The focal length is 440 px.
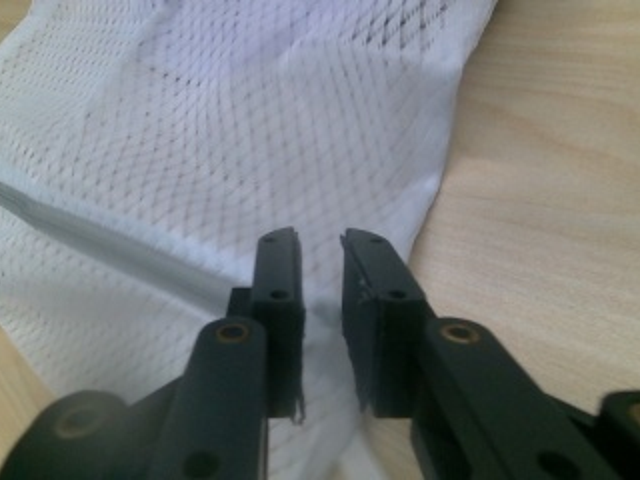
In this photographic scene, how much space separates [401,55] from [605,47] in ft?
0.218

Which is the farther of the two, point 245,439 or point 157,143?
point 157,143

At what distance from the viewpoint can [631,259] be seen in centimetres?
13.5

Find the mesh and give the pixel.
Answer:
(189, 129)

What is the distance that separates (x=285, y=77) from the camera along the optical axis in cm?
18.0

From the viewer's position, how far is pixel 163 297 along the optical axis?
0.175m

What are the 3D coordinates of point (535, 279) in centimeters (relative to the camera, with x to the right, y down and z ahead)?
(6.7, 1.2, 14.2)

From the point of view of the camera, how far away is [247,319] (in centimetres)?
7.3

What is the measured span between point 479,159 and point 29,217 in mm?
207

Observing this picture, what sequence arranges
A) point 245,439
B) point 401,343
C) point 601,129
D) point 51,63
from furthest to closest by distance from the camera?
point 51,63 → point 601,129 → point 401,343 → point 245,439

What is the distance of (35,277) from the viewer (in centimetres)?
19.5

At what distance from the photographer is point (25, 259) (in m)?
0.199

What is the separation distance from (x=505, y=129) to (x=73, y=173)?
0.616ft

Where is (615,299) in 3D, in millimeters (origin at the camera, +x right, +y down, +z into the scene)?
(85, 17, 133)

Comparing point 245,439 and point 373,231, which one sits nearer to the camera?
point 245,439

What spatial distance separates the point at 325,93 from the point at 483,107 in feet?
0.193

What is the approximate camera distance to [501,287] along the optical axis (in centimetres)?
14.5

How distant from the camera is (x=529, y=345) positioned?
0.138 m
